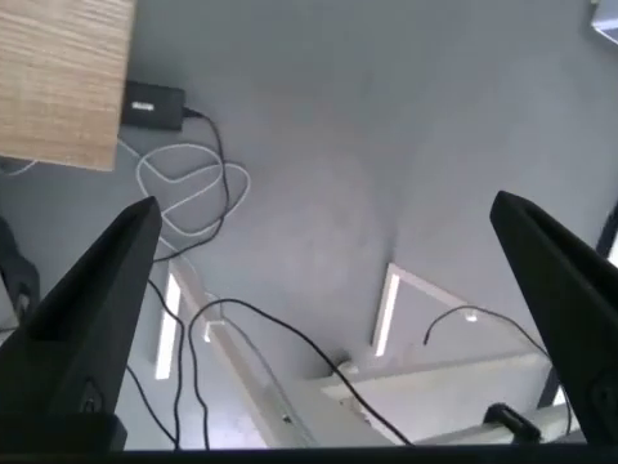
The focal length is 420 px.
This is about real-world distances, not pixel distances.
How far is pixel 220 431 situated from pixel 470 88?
1347 mm

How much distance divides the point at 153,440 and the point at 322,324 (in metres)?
0.605

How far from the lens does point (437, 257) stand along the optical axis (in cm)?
155.1

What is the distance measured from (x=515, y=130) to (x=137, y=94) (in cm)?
131.5

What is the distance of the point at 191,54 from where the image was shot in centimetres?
93.9

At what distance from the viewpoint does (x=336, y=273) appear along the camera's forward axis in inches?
53.18

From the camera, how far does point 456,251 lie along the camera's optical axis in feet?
5.218

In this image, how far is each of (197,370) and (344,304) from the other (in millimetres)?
505

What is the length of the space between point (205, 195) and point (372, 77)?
57.0cm

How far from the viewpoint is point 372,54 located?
45.90 inches

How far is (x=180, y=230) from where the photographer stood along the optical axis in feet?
3.405

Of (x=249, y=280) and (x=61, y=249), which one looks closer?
(x=61, y=249)

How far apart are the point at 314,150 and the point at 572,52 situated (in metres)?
1.133

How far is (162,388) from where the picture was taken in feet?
3.856

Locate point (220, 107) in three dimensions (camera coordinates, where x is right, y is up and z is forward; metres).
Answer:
(-0.212, 0.299, 1.007)

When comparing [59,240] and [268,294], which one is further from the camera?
[268,294]

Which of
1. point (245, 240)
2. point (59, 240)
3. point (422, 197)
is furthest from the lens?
point (422, 197)

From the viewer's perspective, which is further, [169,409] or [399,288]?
[399,288]

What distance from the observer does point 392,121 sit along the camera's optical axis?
1.266 metres

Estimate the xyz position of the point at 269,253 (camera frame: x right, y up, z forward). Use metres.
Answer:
(-0.112, -0.060, 1.201)

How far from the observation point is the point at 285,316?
4.235 ft

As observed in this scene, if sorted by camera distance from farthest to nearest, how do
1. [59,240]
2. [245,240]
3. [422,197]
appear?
[422,197], [245,240], [59,240]

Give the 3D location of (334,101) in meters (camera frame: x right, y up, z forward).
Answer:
(0.068, 0.356, 1.150)
